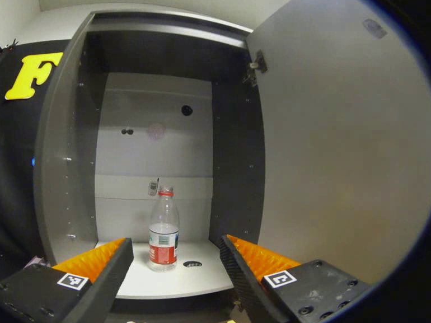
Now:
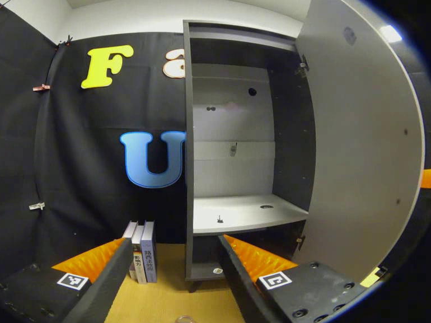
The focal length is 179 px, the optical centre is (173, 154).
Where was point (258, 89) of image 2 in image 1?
[196, 108]
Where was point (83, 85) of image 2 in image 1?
[7, 95]
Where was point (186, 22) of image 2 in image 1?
[93, 13]
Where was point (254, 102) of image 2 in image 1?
[188, 124]
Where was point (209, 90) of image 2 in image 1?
[129, 107]
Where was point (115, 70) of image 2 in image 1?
[40, 81]
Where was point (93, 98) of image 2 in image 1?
[13, 111]
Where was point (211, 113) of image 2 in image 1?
[126, 138]
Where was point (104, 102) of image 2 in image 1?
[22, 116]
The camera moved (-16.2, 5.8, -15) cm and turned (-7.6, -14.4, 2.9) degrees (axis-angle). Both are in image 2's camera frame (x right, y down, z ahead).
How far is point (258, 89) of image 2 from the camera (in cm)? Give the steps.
Match in image 1: (196, 108)
Lens distortion: too large to triangulate
Estimated depth ≈ 64.9 cm
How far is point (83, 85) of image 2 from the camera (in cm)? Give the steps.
Match in image 1: (7, 95)
Lens distortion: too large to triangulate
Estimated depth ≈ 81.5 cm
